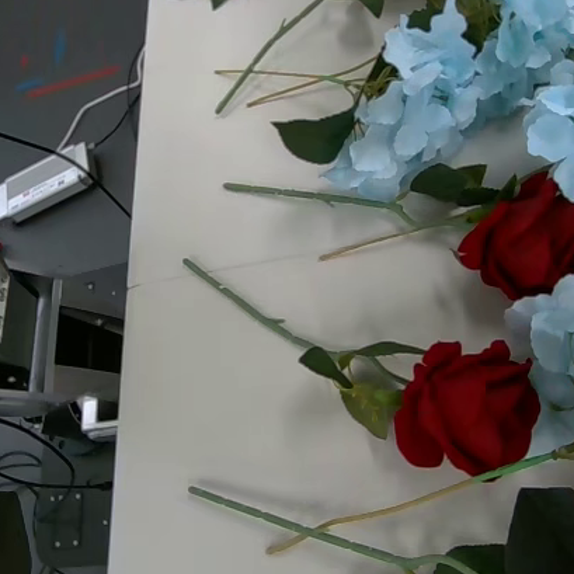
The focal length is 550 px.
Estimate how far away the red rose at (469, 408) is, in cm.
33.9
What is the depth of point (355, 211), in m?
0.48
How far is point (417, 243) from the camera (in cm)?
44.5
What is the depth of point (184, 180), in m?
0.56
